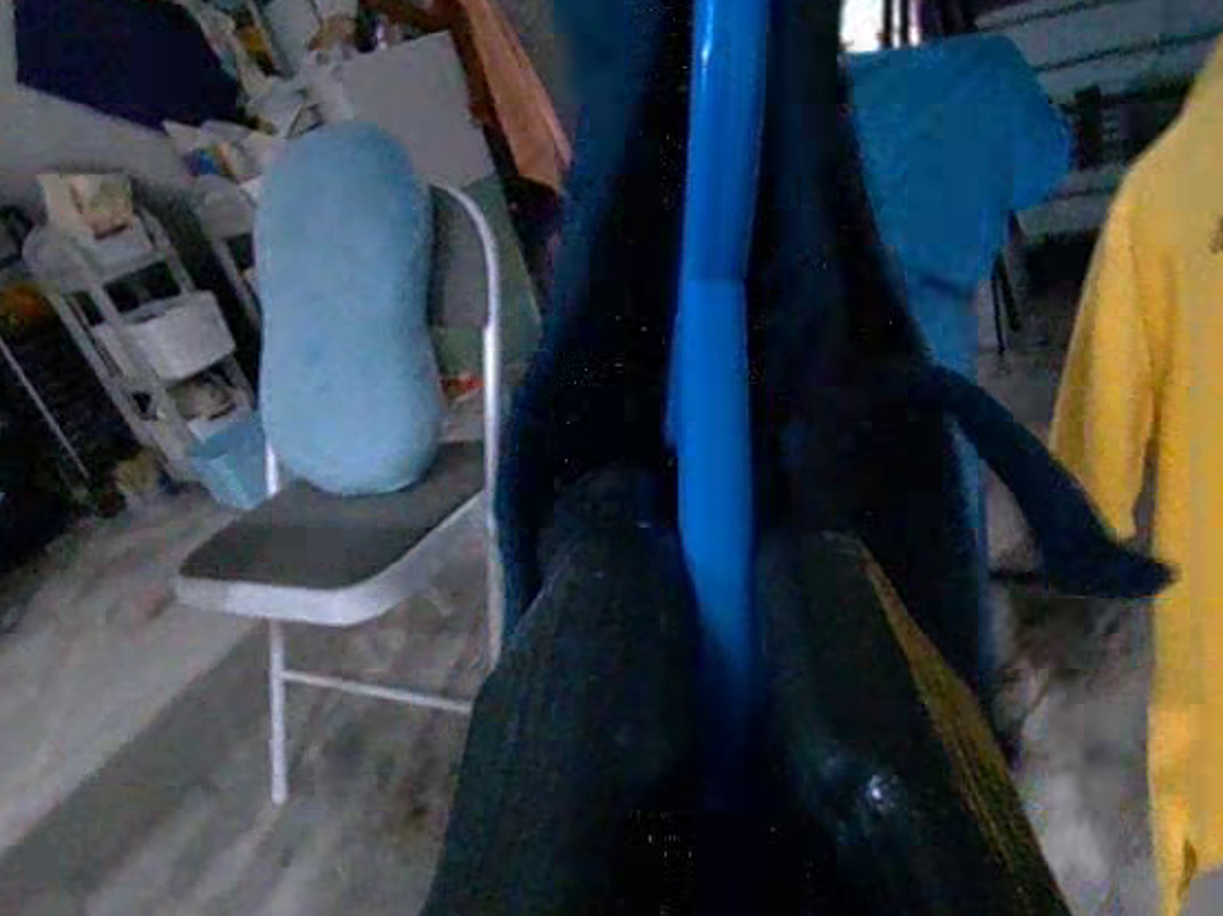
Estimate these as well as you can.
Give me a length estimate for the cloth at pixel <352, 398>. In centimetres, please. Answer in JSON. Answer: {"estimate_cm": 43}
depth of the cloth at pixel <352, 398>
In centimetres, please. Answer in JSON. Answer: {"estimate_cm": 103}
